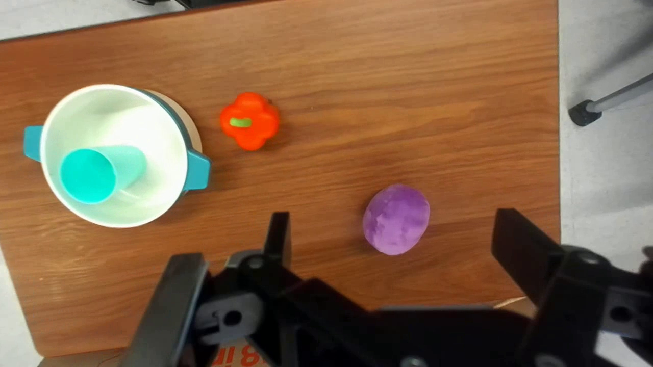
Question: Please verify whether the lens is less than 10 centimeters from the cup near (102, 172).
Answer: No

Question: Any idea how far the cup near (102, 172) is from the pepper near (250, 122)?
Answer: 13.2 centimeters

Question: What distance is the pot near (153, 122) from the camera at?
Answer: 36.8 centimeters

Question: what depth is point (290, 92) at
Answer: 37.2 centimeters

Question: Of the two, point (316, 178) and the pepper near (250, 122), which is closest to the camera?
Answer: The pepper near (250, 122)

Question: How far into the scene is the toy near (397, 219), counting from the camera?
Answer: 34.9 centimeters

